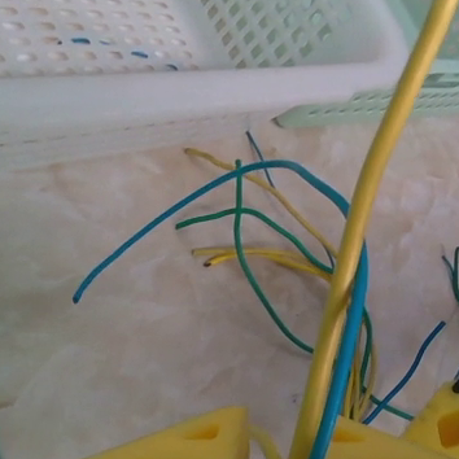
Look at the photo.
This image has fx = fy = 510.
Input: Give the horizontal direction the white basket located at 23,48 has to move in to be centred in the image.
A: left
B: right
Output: B
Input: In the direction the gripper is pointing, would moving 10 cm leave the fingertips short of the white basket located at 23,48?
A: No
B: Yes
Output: B
